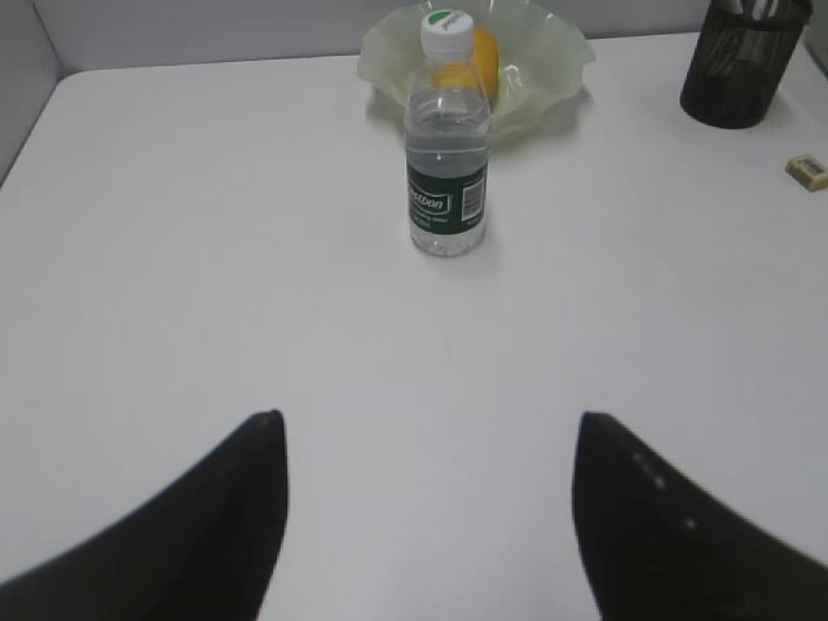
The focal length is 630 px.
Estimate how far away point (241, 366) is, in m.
0.418
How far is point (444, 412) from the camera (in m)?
0.391
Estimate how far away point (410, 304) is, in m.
0.451
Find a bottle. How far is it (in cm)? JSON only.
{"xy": [446, 113], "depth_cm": 40.5}
